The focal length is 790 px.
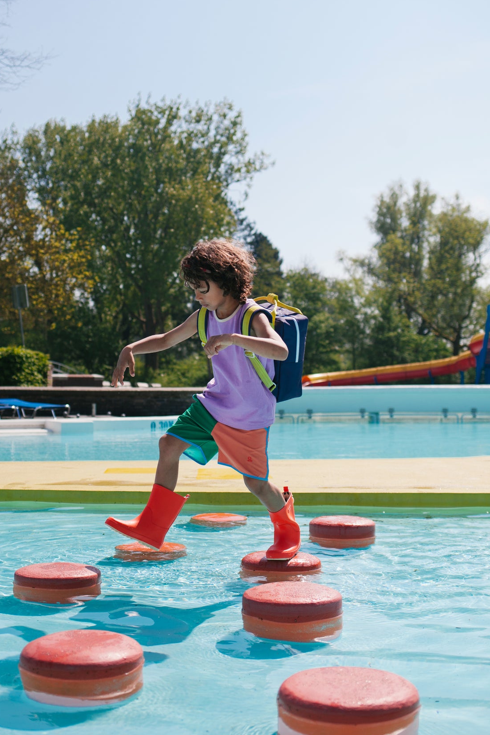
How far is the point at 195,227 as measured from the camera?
3185cm

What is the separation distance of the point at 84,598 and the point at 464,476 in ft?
12.2

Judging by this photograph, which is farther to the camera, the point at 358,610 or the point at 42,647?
the point at 358,610

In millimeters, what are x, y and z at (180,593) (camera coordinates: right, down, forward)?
(-291, 1011, 3603)

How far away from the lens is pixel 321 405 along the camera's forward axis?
21.4 m

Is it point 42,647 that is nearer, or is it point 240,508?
point 42,647

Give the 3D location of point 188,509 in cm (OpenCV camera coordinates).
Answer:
(-40, 100, 562)

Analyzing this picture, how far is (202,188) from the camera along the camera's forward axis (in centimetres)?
3177

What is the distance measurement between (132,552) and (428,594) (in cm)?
158

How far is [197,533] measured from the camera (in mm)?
4897

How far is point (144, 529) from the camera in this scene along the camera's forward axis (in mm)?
3714

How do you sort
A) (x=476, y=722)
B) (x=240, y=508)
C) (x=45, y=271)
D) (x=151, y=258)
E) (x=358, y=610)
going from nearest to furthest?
(x=476, y=722), (x=358, y=610), (x=240, y=508), (x=45, y=271), (x=151, y=258)

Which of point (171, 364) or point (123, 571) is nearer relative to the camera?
point (123, 571)

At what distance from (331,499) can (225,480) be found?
0.96 meters

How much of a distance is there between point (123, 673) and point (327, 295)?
3744 centimetres

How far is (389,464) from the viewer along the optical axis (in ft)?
23.7

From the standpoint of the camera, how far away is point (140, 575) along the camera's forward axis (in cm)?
390

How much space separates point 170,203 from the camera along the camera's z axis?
1249 inches

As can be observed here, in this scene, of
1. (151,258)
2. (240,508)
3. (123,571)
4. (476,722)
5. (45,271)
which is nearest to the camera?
(476,722)

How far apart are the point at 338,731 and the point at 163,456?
1.87m

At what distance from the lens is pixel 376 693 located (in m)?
2.15

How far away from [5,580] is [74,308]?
27.5m

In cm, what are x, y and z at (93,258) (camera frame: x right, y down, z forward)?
(-655, -470, 3398)
